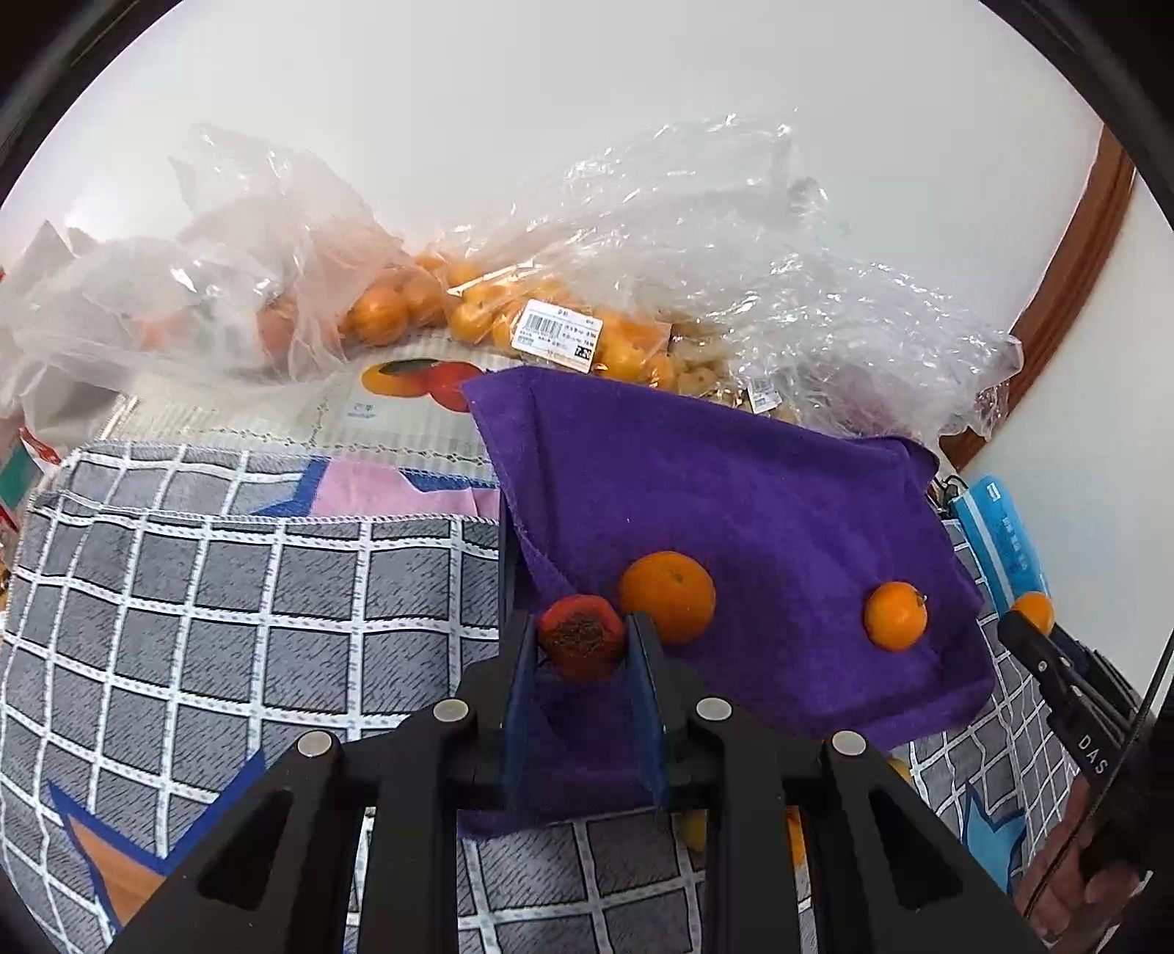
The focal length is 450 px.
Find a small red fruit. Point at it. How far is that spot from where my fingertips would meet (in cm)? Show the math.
Where the fingertips would meet: pixel (577, 626), depth: about 13.1 cm
Small red fruit: pixel (582, 637), depth: about 11.2 cm
Ahead = object depth - fingertip depth = 11.2 - 13.1 = -1.9 cm
Right of the fingertips: about 0.1 cm
Down from the fingertips: about -0.2 cm
Total distance = sqrt(ahead^2 + right^2 + down^2) = sqrt((-1.9)^2 + 0.1^2 + (-0.2)^2) = 1.9 cm
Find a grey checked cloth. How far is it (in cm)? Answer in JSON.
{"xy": [221, 602], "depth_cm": 14.5}
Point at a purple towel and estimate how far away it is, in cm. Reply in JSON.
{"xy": [734, 507], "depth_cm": 26.0}
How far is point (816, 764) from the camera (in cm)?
6.2
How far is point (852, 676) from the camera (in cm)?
20.7
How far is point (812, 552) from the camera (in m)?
0.258
